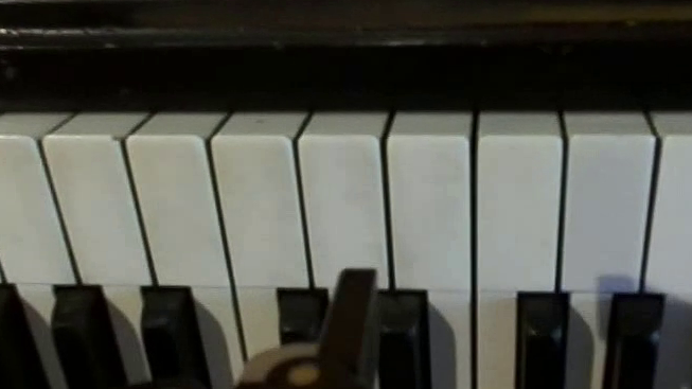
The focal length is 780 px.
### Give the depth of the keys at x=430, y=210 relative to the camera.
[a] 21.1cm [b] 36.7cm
a

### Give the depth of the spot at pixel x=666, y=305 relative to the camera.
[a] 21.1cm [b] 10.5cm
a

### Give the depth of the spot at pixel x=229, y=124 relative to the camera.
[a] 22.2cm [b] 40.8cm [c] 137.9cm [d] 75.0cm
a

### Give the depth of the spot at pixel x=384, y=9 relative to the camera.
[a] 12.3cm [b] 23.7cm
b

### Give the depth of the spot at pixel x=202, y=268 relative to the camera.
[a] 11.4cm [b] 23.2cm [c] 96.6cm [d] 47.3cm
b

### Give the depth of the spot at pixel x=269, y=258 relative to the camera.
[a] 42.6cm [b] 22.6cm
b

